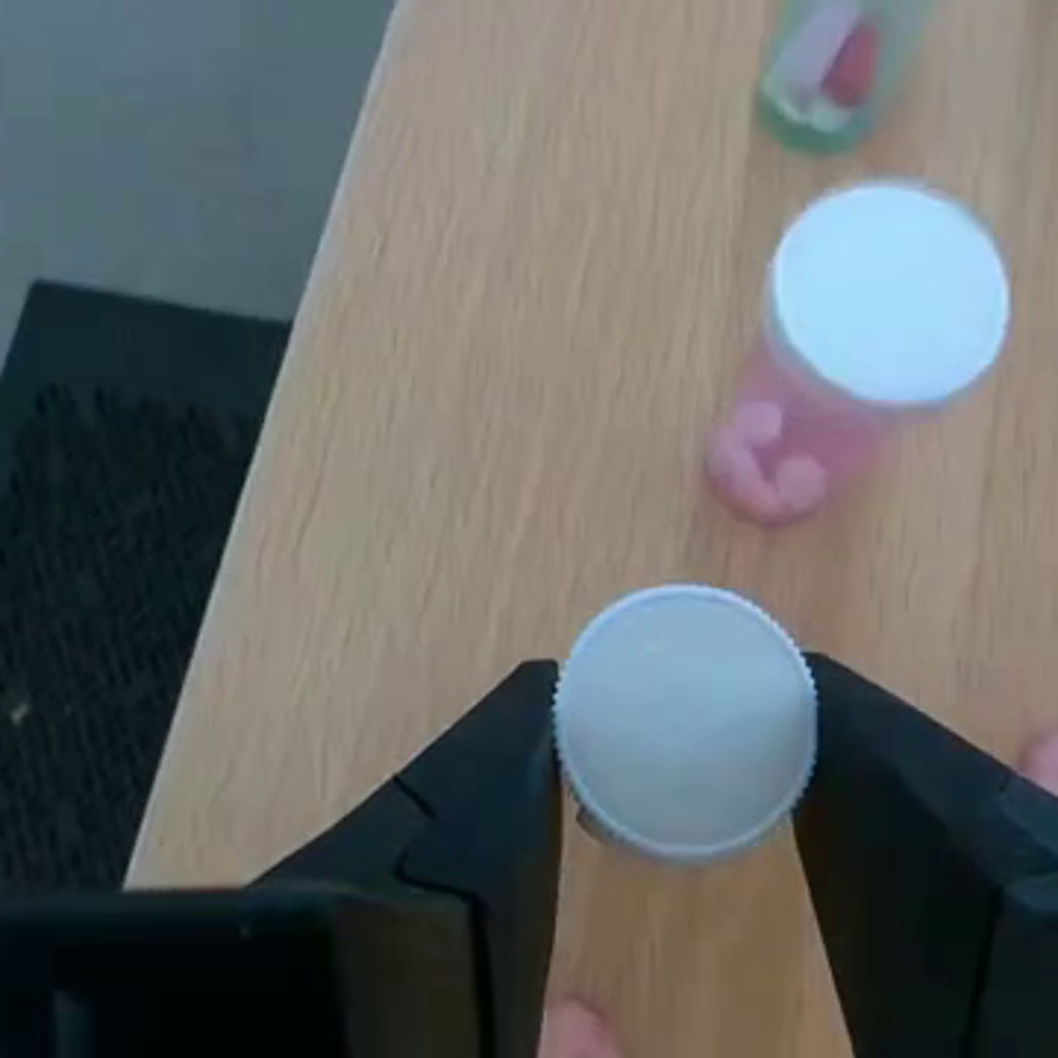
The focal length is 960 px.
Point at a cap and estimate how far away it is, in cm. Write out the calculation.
Position in the image: (683, 680)
Edge pixels: (686, 586), (686, 862)
Span in the image = 862 - 586 = 276 px
Real span ≈ 2.6 cm
Distance from the camera = focal length × real span / span in the image = 960 × 2.6 / 276 = 9.0 cm
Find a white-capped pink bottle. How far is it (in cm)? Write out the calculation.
Position in the image: (886, 277)
Edge pixels: (770, 261), (900, 421)
Span in the image = √((900 - 770)² + (421 - 261)²) = 206 px
Real span ≈ 2.2 cm
Distance from the camera = focal length × real span / span in the image = 960 × 2.2 / 206 = 10.3 cm
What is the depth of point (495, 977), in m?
0.07
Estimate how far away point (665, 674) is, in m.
0.09
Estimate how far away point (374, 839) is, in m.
0.07
